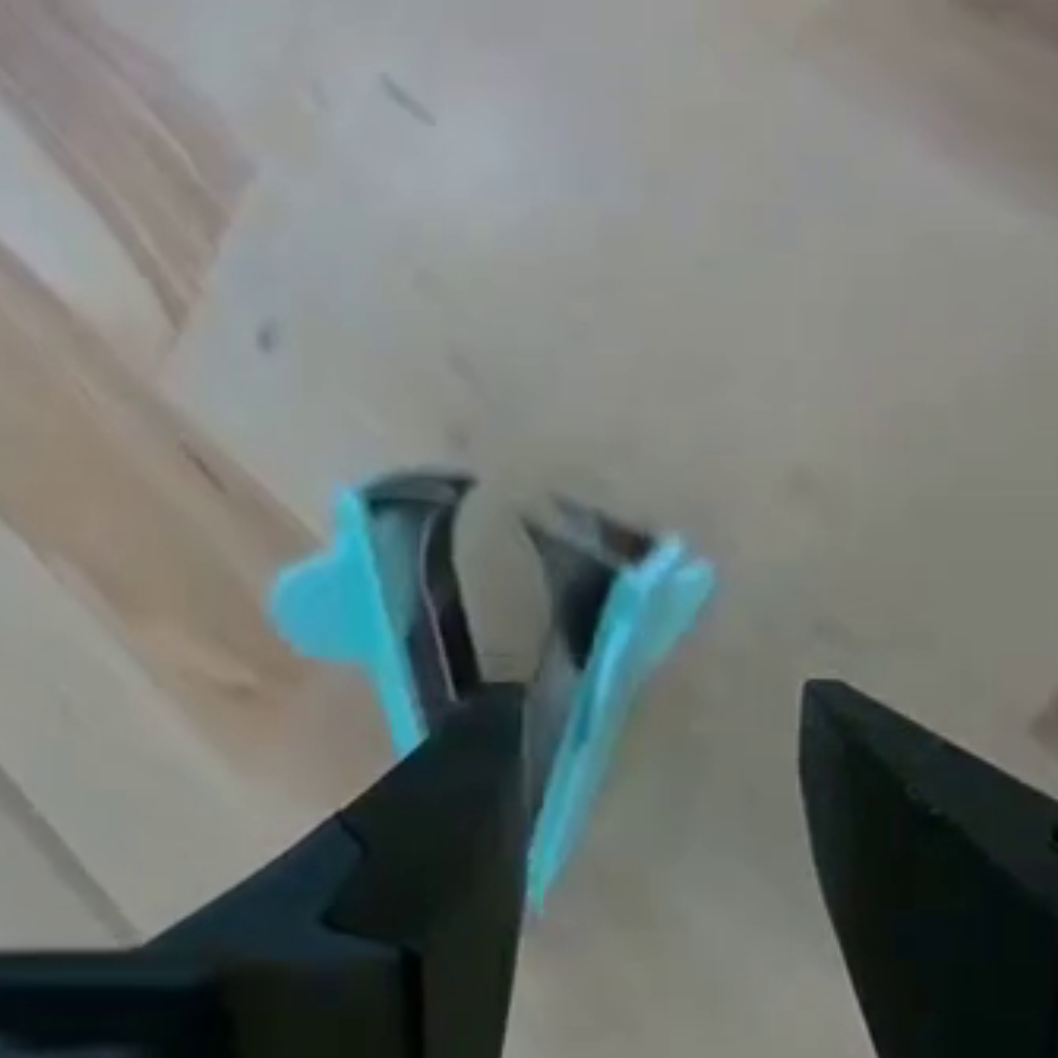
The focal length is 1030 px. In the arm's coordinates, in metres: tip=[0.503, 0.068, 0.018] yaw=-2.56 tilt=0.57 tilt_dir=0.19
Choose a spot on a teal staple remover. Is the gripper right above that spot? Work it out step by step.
Teal staple remover: at (592, 705)
Where the gripper would land: (759, 692)
Gap right in the image ≈ -0.018 m
Gap up in the image ≈ -0.002 m
Image right, in the arm's axes = (cos(yaw), sin(yaw)) = (cos(-2.56), sin(-2.56)) = (-0.836, -0.549)
Image up, in the arm's axes = (-sin(yaw), cos(yaw)) = (0.549, -0.836)
Move = gap right * image right + gap up * image up = -0.018 * (-0.836, -0.549) + (-0.002) * (0.549, -0.836) = (0.014, 0.012) m
New position = tip + move = (0.503, 0.068) + (0.014, 0.012) = (0.517, 0.080) m
Distance to move = sqrt(0.014^2 + 0.012^2) = 0.018 m
Lined up (within 0.02 m)? 0.018 < 0.02, so yes
